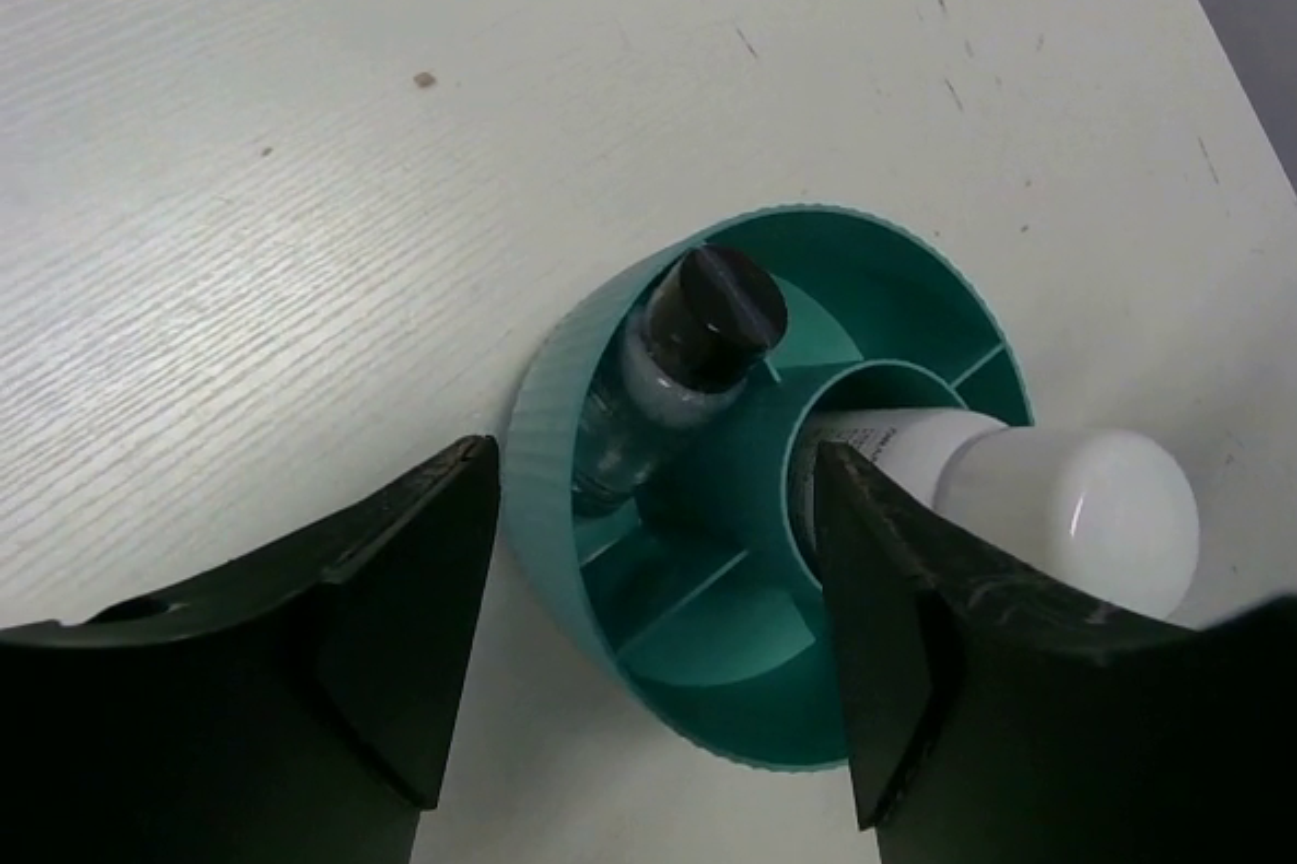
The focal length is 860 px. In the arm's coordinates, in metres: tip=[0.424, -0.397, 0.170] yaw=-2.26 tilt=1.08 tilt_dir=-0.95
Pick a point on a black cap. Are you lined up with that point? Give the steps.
Black cap: at (716, 313)
Going straight down, the gripper lands at: (557, 462)
Gap right in the image ≈ 0.027 m
Gap up in the image ≈ 0.033 m
Image right, in the arm's axes = (cos(yaw), sin(yaw)) = (cos(-2.26), sin(-2.26)) = (-0.636, -0.772)
Image up, in the arm's axes = (-sin(yaw), cos(yaw)) = (0.772, -0.636)
Move = gap right · image right + gap up · image up = 0.027 · (-0.636, -0.772) + 0.033 · (0.772, -0.636) = (0.008, -0.042) m
New position = tip + move = (0.424, -0.397) + (0.008, -0.042) = (0.432, -0.439) m
Distance to move = √(0.008² + (-0.042)²) = 0.043 m
Lined up (within 0.02 m)? 0.043 ≥ 0.02, so no
